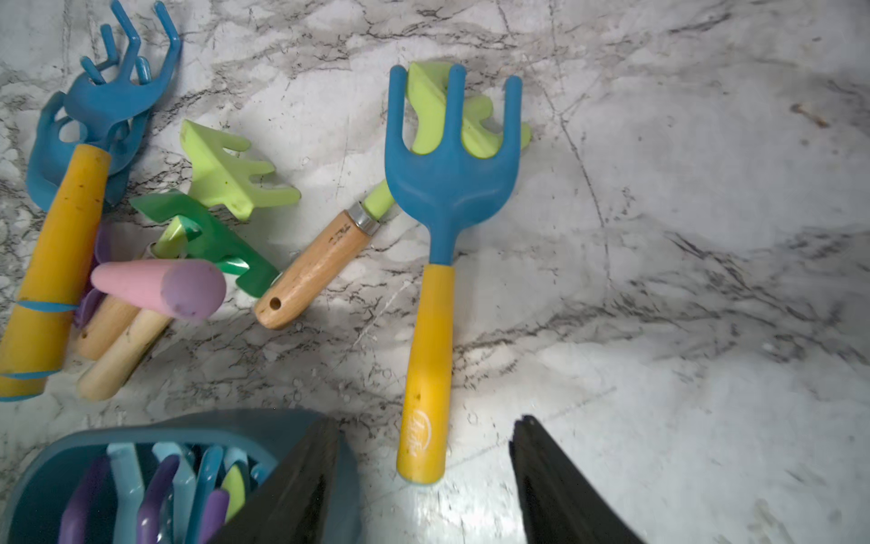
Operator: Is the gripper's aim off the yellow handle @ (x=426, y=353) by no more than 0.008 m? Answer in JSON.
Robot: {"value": false}
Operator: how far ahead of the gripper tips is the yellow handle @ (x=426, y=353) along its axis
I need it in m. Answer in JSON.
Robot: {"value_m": 0.057}
